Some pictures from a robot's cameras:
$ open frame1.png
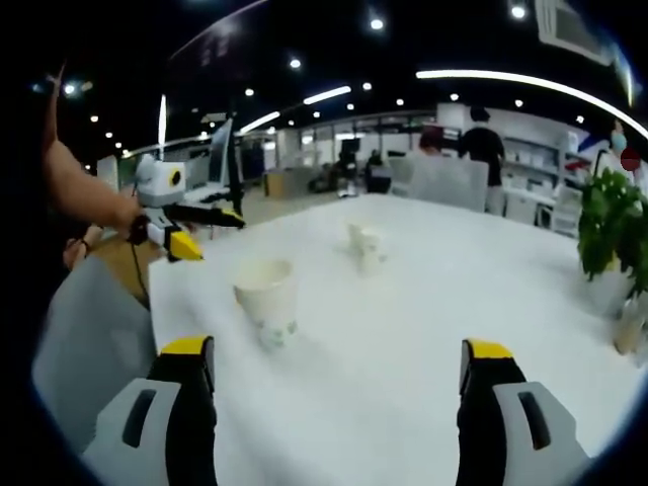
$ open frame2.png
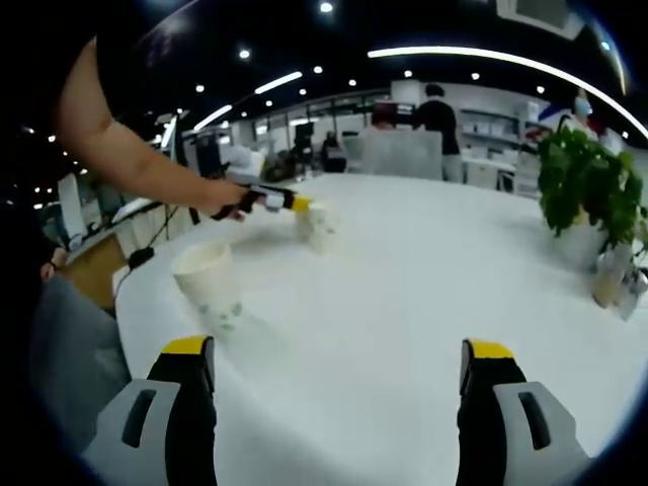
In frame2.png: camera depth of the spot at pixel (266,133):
501 cm
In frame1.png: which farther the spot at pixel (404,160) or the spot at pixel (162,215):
the spot at pixel (404,160)
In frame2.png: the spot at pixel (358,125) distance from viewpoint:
503 cm
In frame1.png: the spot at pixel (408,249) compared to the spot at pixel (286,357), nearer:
the spot at pixel (286,357)
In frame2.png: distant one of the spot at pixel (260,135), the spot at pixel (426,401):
the spot at pixel (260,135)
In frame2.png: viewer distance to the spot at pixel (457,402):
13 cm
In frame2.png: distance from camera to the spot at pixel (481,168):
200 cm
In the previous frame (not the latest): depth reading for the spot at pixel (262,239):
62 cm
